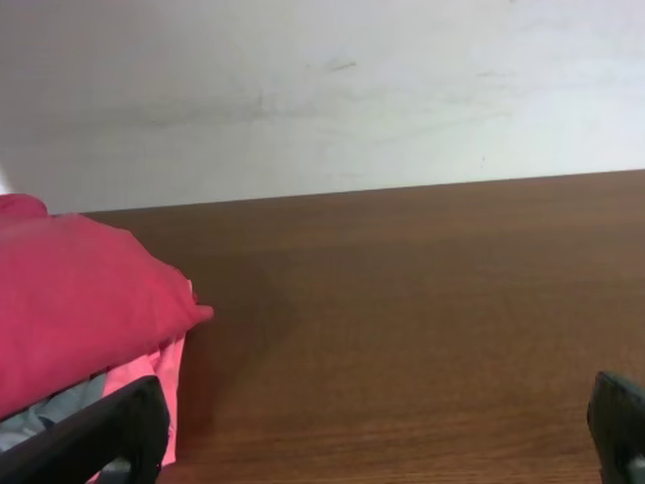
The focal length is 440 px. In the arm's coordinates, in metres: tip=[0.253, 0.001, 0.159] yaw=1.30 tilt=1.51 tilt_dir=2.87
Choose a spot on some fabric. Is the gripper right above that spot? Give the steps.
Fabric: pixel (67, 303)
Where the gripper would land: below the picture
Offset right in the picture ≈ -0.176 m
Offset up in the picture ≈ 0.125 m
Picture right, in the arm's axes = (cos(yaw), sin(yaw)) = (cos(1.30), sin(1.30)) = (0.267, 0.964)
Picture up, in the arm's axes = (-sin(yaw), cos(yaw)) = (-0.964, 0.267)
Move = offset right × picture right + offset up × picture up = -0.176 × (0.267, 0.964) + 0.125 × (-0.964, 0.267) = (-0.167, -0.136) m
Target = tip + move = (0.253, 0.001) + (-0.167, -0.136) = (0.086, -0.135) m
Distance to move = √((-0.167)² + (-0.136)²) = 0.215 m
Lined up (within 0.02 m)? 0.215 ≥ 0.02, so no
